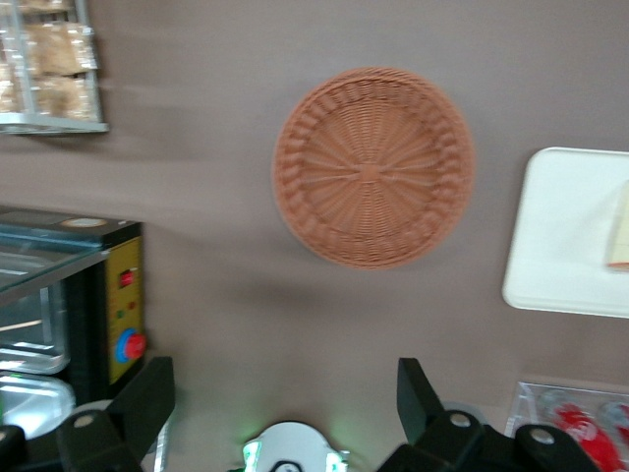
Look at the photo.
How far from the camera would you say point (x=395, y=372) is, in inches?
Its depth is about 27.4 inches.

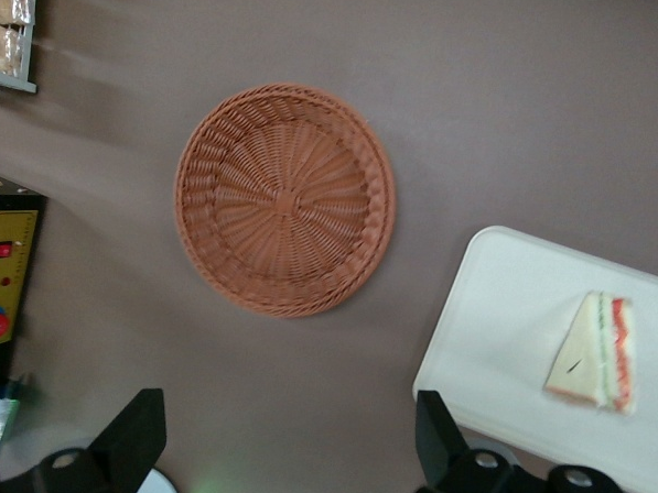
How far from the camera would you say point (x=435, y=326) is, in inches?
Its depth is about 22.6 inches.

